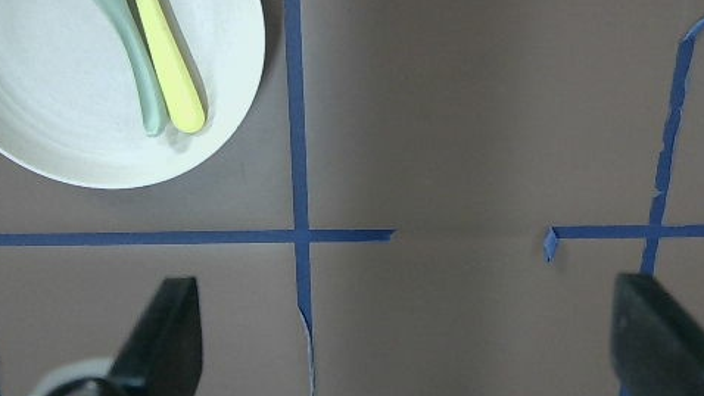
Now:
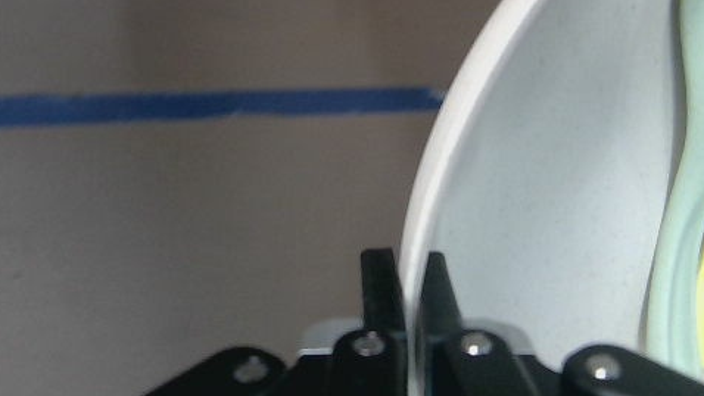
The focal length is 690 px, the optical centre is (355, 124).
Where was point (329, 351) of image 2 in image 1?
on the gripper
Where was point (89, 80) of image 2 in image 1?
out of view
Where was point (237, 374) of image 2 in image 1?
on the gripper
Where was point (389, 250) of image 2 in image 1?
on the gripper
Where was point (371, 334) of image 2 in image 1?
on the gripper
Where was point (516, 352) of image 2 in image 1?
on the gripper
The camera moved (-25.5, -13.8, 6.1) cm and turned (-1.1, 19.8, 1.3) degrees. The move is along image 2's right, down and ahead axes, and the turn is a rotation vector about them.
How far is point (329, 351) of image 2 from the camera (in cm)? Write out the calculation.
Match in image 1: it moves with the camera, so can't triangulate
Estimated depth ≈ 11.0 cm
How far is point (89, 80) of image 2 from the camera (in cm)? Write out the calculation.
Match in image 1: out of view, so can't triangulate
Estimated depth ≈ 22.0 cm
